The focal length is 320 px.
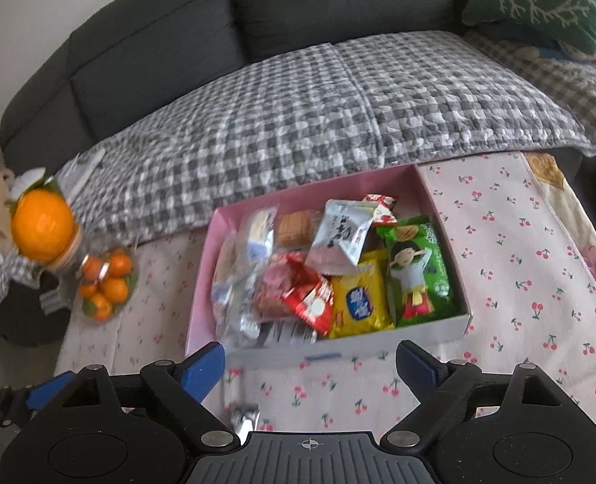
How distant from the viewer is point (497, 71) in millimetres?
401

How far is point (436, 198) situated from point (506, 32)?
53.4 centimetres

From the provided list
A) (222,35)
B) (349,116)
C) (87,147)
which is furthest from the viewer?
(87,147)

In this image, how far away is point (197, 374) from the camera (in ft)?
0.33

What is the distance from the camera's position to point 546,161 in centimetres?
31.6

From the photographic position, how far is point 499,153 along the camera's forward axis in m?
0.34

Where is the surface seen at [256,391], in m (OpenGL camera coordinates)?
(-0.039, -0.137, -0.269)

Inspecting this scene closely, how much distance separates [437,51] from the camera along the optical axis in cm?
50.8

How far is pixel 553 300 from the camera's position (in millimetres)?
223

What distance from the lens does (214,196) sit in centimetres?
41.8

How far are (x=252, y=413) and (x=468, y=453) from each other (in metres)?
0.24

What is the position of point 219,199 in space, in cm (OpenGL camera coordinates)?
(-10.6, 5.8, -41.6)

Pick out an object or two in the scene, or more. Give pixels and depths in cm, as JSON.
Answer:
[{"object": "box", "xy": [343, 343], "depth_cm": 23.5}, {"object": "yellow packet", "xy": [360, 300], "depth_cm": 26.8}, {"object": "red packet", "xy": [310, 300], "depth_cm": 25.9}, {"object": "white packet", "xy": [343, 231], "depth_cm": 30.4}, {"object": "green packet", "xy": [416, 273], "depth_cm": 24.4}]

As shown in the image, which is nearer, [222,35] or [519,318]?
[519,318]

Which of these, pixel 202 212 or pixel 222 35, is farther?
pixel 222 35

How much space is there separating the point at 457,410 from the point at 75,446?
0.09 metres

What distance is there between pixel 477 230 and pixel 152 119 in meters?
0.80

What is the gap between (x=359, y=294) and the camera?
0.27 metres
